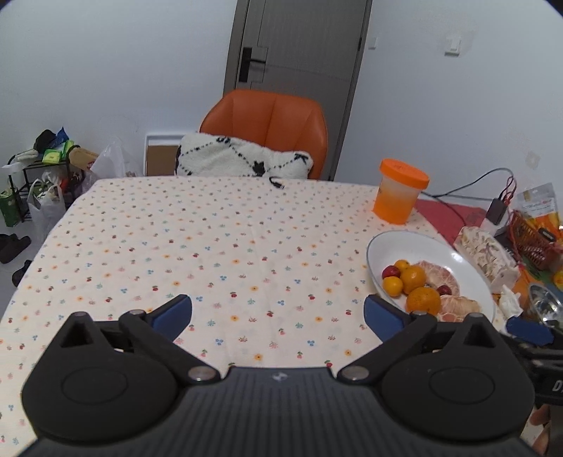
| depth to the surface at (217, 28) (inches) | 47.0 |
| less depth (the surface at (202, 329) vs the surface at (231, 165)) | surface at (202, 329) |
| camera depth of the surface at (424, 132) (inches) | 41.5 |
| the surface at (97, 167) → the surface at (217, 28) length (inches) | 43.9 |
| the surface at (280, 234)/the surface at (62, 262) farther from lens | surface at (280, 234) |
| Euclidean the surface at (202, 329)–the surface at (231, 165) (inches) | 27.2 |
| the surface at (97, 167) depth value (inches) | 49.6 |
